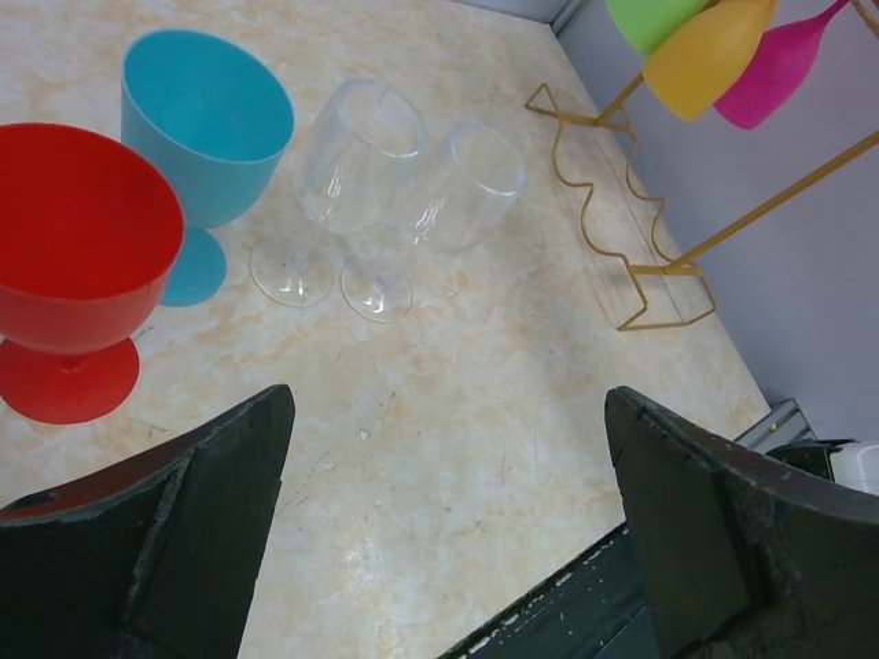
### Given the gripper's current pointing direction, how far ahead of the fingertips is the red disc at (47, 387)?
Roughly 9.3 centimetres ahead of the tips.

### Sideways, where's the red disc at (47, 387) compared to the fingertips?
Close to 23.8 centimetres to the left.

